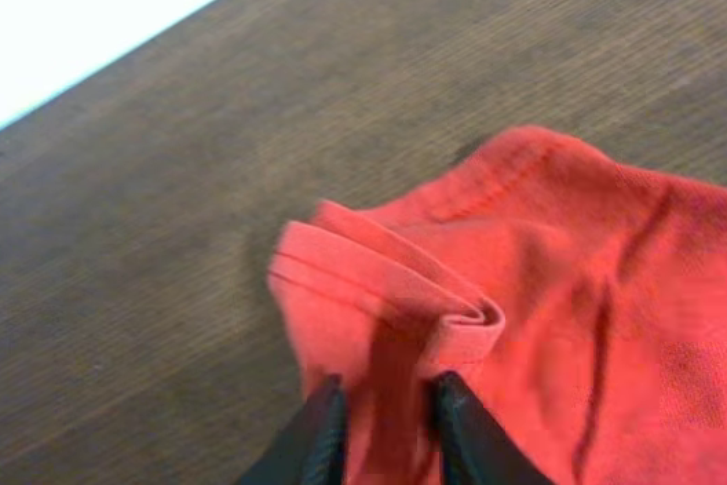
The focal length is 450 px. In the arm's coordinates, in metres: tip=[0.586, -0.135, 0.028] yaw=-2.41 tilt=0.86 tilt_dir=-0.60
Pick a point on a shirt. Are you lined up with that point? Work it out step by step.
Shirt: pixel (388, 390)
Where the gripper would land, going straight down: (402, 397)
Error right in the image ≈ -0.004 m
Error up in the image ≈ 0.002 m
Image right, in the arm's axes = (cos(yaw), sin(yaw)) = (cos(-2.41), sin(-2.41)) = (-0.744, -0.668)
Image up, in the arm's axes = (-sin(yaw), cos(yaw)) = (0.668, -0.744)
Move = error right × image right + error up × image up = -0.004 × (-0.744, -0.668) + 0.002 × (0.668, -0.744) = (0.004, 0.001) m
New position = tip + move = (0.586, -0.135) + (0.004, 0.001) = (0.590, -0.134) m
Distance to move = √(0.004² + 0.001²) = 0.004 m
Lined up (within 0.02 m)? 0.004 < 0.02, so yes
